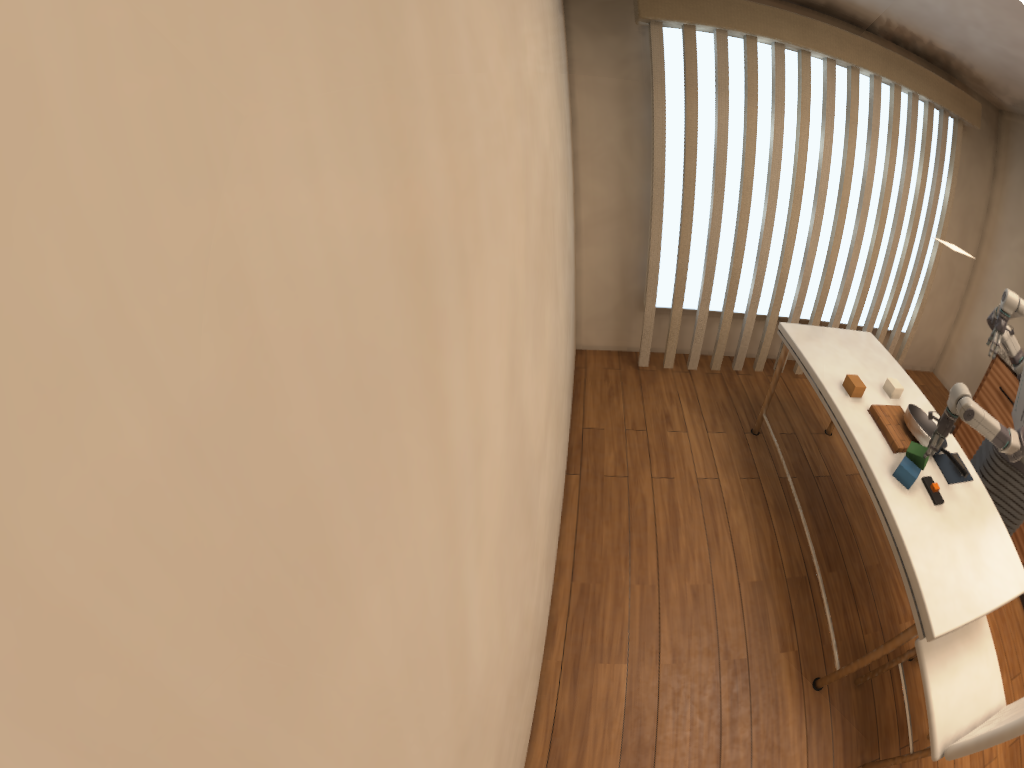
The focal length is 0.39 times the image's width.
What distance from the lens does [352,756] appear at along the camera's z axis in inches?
3.86

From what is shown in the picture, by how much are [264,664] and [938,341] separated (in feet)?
15.324

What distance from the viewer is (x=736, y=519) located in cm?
170.8

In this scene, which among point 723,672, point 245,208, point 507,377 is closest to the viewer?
point 245,208

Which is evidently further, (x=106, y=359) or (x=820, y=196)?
(x=820, y=196)

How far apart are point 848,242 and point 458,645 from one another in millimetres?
3169

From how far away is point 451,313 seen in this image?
0.217 m

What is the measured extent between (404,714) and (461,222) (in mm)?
277

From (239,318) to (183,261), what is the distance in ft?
0.066

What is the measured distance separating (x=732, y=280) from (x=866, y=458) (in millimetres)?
1521

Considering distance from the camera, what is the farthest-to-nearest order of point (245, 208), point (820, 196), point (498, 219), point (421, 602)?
point (820, 196), point (498, 219), point (421, 602), point (245, 208)

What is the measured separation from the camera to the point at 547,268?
2.392 ft

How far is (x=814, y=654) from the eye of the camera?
3.483 ft

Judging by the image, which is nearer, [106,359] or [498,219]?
[106,359]

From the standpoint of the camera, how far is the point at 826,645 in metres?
1.072

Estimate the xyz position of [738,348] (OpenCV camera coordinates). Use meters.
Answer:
(1.613, -0.253, 2.506)

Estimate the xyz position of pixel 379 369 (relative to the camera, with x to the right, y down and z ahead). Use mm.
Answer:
(-49, -5, 141)

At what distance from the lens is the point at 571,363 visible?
2.205 meters

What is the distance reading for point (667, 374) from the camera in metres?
2.710

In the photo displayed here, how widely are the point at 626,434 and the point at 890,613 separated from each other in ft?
6.135

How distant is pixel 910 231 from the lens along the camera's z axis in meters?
1.615

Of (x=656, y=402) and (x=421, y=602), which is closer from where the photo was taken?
(x=421, y=602)

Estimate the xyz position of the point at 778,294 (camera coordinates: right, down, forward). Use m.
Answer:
(1.780, -0.598, 2.193)
